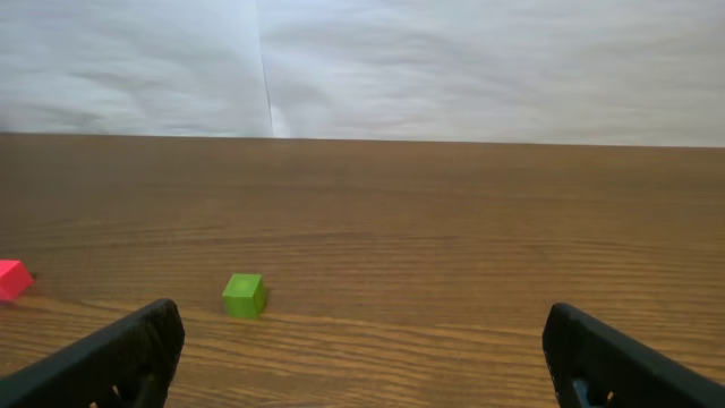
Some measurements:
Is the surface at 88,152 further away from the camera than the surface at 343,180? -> yes
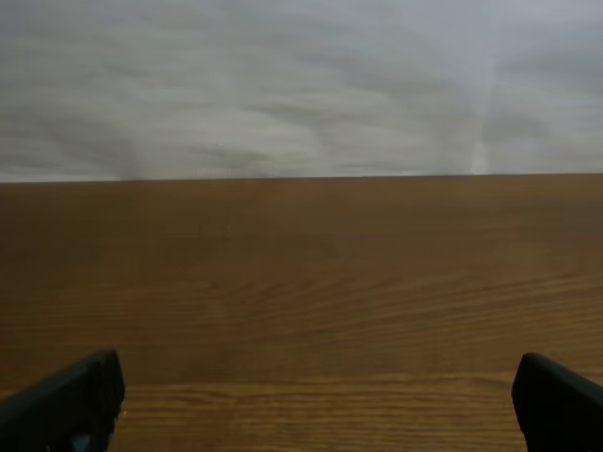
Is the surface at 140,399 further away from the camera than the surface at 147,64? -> no
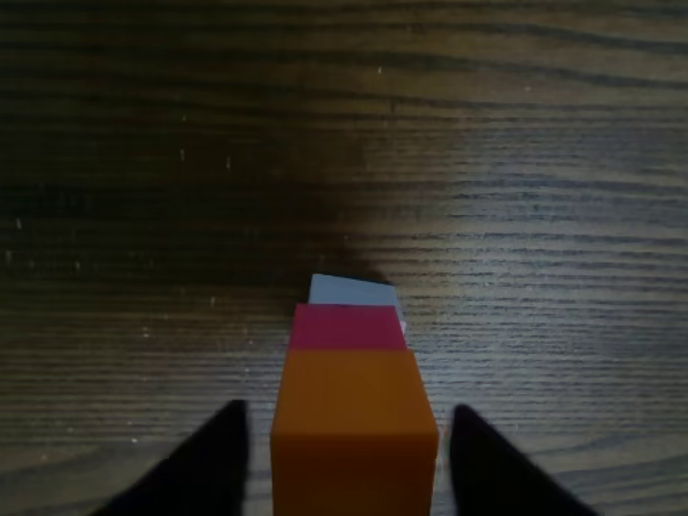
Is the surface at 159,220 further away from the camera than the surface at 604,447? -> no
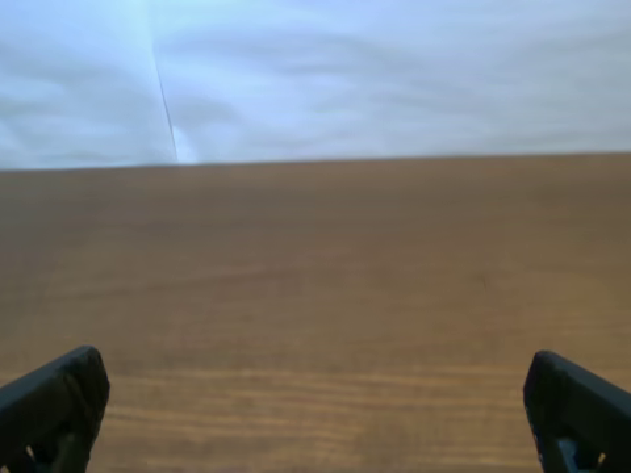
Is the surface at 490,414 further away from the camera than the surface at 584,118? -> no
